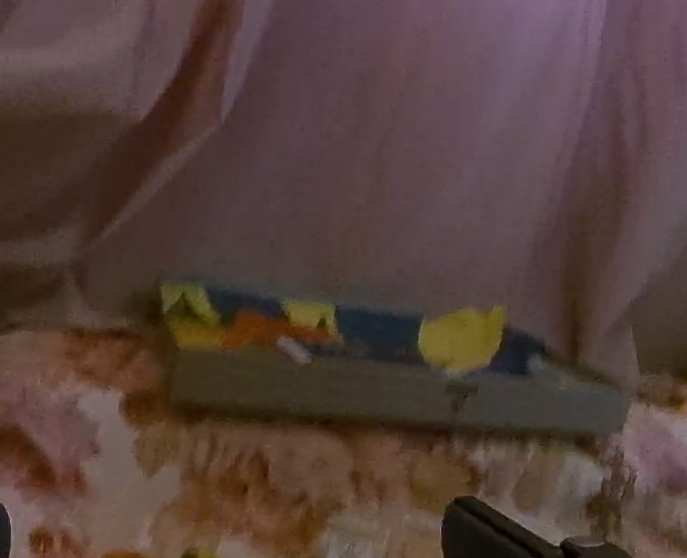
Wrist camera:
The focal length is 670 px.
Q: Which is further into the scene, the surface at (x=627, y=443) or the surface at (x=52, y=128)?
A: The surface at (x=627, y=443)
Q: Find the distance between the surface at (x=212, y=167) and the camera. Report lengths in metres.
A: Roughly 0.642 metres
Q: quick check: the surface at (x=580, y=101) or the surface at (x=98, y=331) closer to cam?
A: The surface at (x=98, y=331)
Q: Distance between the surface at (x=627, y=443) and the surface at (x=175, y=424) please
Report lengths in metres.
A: Roughly 0.367 metres
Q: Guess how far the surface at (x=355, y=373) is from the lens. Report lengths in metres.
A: Roughly 0.399 metres
